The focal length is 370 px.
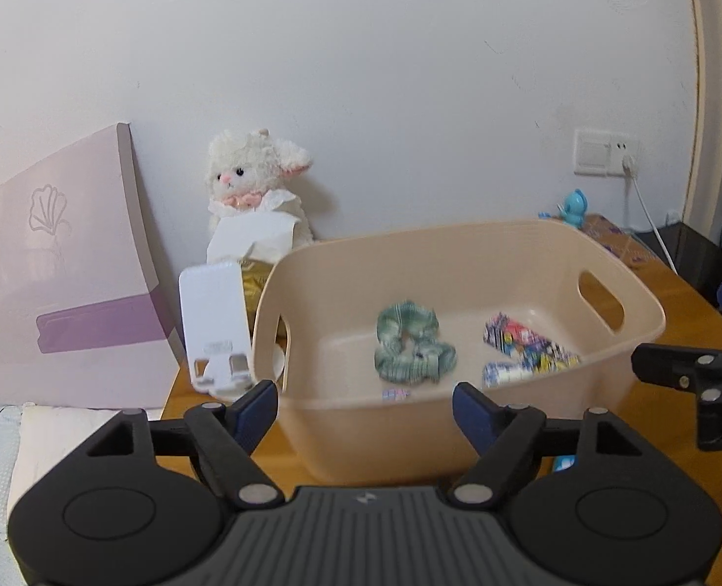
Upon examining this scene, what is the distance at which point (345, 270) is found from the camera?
1.187 feet

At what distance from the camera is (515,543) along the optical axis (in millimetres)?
45

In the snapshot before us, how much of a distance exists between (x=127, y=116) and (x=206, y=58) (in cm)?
17.0

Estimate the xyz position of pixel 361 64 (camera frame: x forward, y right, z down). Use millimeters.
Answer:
(484, 0, -350)

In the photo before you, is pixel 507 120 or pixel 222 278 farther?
pixel 507 120

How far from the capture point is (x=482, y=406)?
0.114 meters

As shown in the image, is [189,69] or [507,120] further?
[507,120]

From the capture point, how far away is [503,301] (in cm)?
39.7

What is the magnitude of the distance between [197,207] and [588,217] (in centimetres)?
74.3

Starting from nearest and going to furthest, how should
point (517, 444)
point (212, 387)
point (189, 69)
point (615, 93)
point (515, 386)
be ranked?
point (517, 444) → point (515, 386) → point (212, 387) → point (189, 69) → point (615, 93)

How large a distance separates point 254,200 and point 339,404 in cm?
37.2

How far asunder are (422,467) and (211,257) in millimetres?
355

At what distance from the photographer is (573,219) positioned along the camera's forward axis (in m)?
0.578

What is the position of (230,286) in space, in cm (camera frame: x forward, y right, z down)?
(32.6, -12.1, -0.6)

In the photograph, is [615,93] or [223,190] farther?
[615,93]

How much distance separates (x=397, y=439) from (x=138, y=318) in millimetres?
553

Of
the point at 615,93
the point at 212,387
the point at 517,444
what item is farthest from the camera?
the point at 615,93

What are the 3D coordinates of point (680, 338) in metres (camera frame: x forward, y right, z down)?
(0.320, 0.393, 0.055)

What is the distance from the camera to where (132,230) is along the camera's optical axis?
0.510 metres

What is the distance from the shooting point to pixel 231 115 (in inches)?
20.00

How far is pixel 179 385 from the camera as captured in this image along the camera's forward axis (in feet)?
1.226

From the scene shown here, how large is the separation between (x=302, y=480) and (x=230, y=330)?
5.86 inches

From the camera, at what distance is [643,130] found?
53.9 centimetres
